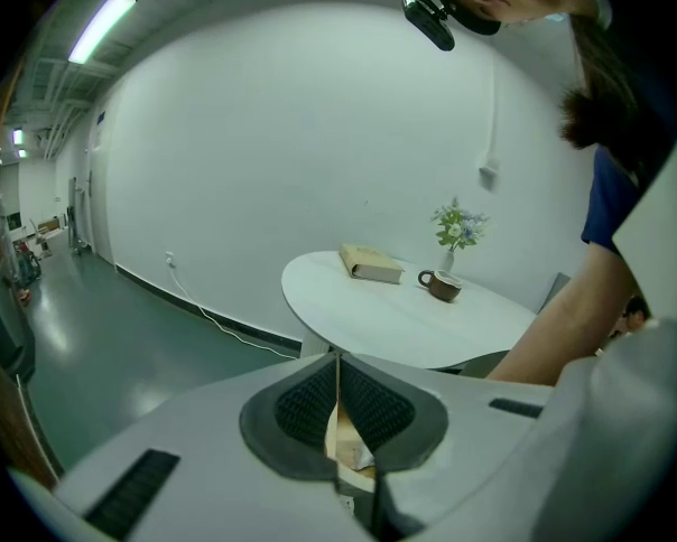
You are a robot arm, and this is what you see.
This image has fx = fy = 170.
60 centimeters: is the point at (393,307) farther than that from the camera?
Nope.
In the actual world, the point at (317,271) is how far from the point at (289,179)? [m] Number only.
0.506
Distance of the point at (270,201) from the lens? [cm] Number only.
73.1
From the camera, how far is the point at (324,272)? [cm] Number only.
45.8
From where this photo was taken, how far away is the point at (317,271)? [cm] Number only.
45.2
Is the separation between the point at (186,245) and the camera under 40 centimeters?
Nope.
